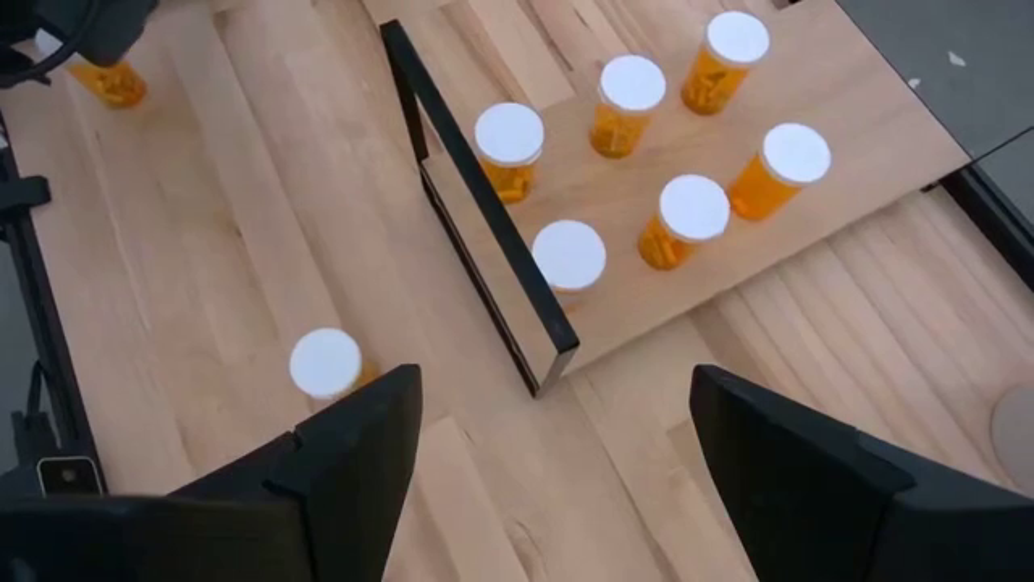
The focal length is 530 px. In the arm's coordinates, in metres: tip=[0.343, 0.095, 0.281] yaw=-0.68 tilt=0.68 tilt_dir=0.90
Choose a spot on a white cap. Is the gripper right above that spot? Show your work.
White cap: pixel (569, 251)
Where the gripper would land: (530, 445)
Offset right in the picture ~ 0.021 m
Offset up in the picture ~ 0.109 m
Picture right, in the arm's axes = (cos(yaw), sin(yaw)) = (cos(-0.68), sin(-0.68)) = (0.778, -0.629)
Picture up, in the arm's axes = (-sin(yaw), cos(yaw)) = (0.629, 0.778)
Move = offset right * picture right + offset up * picture up = 0.021 * (0.778, -0.629) + 0.109 * (0.629, 0.778) = (0.085, 0.072) m
Goal = tip + move = (0.343, 0.095) + (0.085, 0.072) = (0.428, 0.167) m
Length of the move = sqrt(0.085**2 + 0.072**2) = 0.111 m
Lined up (within 0.02 m)? 0.111 >= 0.02, so no
